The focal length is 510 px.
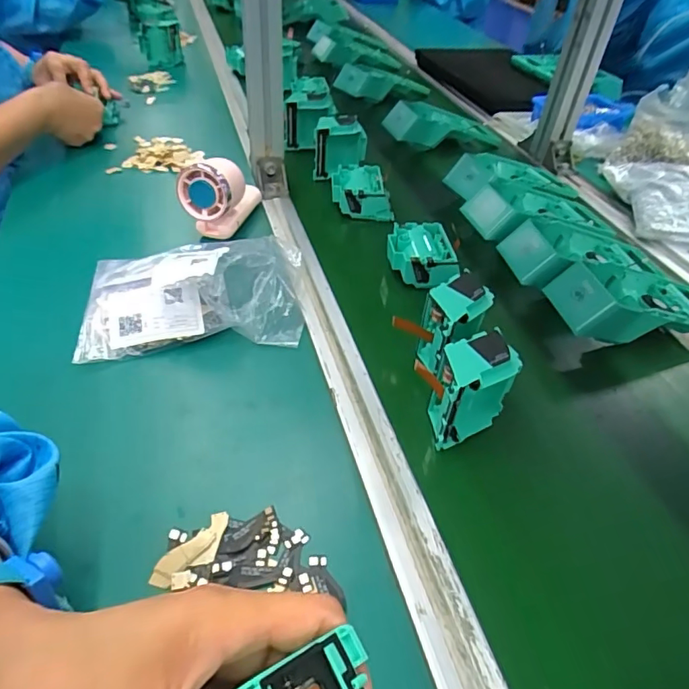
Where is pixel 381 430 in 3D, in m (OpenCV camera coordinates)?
(0.029, 0.068, 0.405)

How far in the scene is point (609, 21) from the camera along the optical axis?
0.70 metres

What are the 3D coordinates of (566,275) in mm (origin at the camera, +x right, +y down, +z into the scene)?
(224, -69, 517)

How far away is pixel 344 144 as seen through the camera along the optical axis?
714 millimetres

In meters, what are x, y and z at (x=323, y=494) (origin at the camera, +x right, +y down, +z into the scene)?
(-0.014, 0.104, 0.356)

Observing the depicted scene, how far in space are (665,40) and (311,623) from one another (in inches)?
51.97

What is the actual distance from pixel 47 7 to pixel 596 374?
51.08 inches

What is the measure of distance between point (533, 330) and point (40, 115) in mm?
671

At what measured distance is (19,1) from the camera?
105.9 centimetres

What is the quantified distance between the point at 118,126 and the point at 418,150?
0.48 metres

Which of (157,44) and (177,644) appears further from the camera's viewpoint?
(157,44)

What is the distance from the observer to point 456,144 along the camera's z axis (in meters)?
0.86

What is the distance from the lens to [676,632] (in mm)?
364

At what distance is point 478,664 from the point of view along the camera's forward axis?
0.29m

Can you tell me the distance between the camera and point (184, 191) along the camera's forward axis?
0.55m

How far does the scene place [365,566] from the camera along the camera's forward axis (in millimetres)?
326

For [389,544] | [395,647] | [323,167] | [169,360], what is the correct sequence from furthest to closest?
[323,167] > [169,360] > [389,544] > [395,647]

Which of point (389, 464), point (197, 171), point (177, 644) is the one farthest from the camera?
point (197, 171)

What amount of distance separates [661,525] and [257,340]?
362 mm

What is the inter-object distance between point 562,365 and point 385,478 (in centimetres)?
22.9

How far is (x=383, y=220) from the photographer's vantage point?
2.144 ft

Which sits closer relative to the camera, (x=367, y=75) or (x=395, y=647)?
(x=395, y=647)
